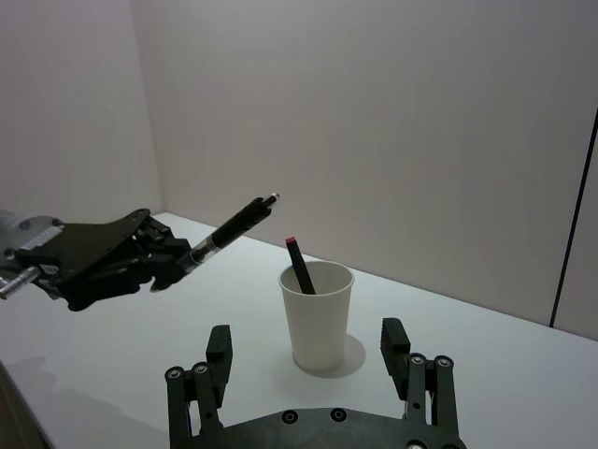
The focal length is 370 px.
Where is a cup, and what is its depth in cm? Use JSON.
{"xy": [316, 317], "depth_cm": 40.3}
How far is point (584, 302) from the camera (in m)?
0.47
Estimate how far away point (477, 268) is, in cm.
54.5
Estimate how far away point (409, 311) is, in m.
0.56
